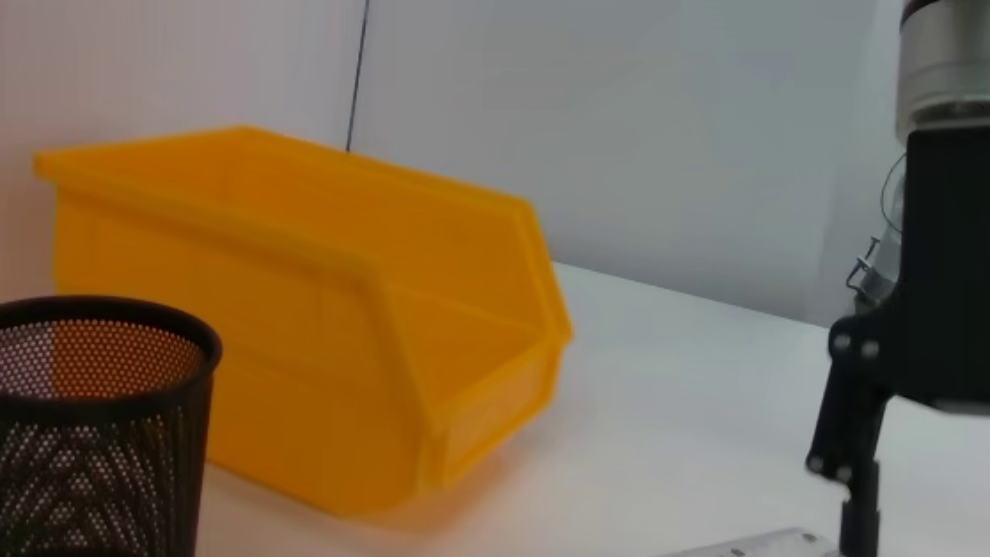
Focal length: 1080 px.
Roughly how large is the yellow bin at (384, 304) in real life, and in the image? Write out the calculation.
Actual span ≈ 23.9 cm
Edges: (55, 258), (553, 388)
Span in pixels = √((553 - 55)² + (388 - 258)²) = 515 px
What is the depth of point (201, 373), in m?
0.334
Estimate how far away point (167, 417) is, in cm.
32.5
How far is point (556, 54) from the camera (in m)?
0.874
